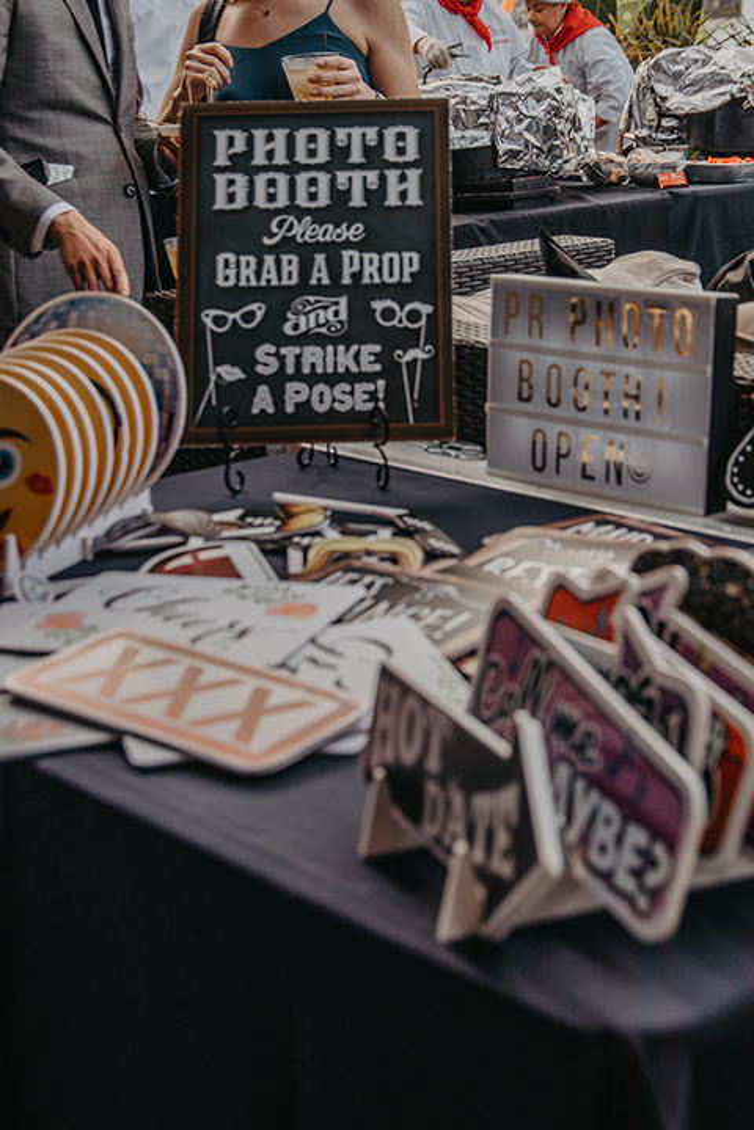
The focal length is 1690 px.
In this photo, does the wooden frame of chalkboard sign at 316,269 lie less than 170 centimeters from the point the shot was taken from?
No.
